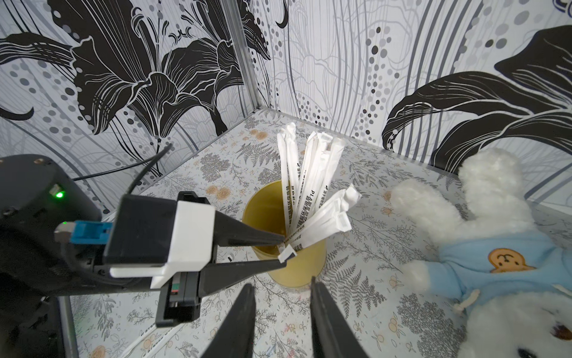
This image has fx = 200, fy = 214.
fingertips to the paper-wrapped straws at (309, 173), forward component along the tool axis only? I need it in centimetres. Something like 18.2cm.
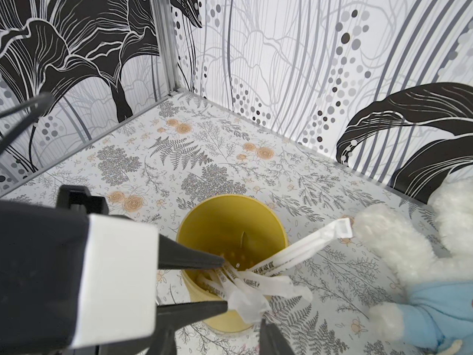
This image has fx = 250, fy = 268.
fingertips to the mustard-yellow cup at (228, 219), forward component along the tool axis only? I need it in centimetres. Something like 20.9cm.
